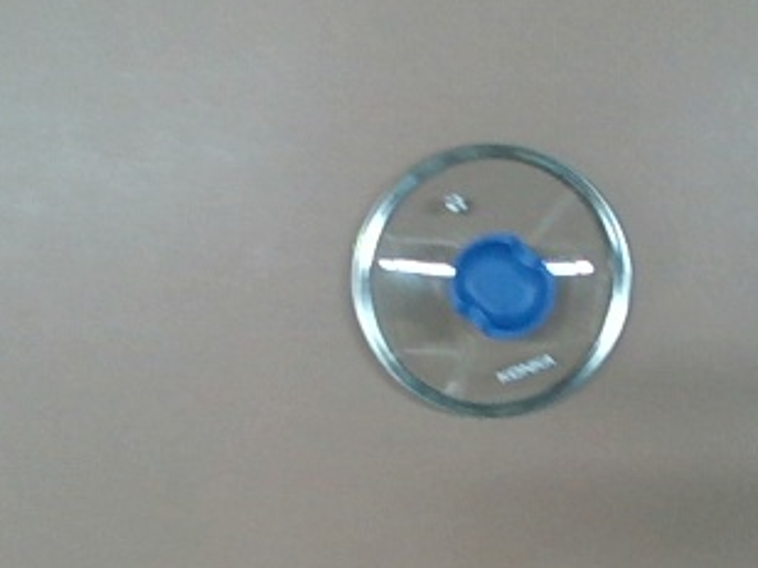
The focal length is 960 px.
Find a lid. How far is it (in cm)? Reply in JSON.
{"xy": [490, 279], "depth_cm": 55.0}
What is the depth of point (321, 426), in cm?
61.7
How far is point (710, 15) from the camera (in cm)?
59.7
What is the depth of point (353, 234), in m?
0.61
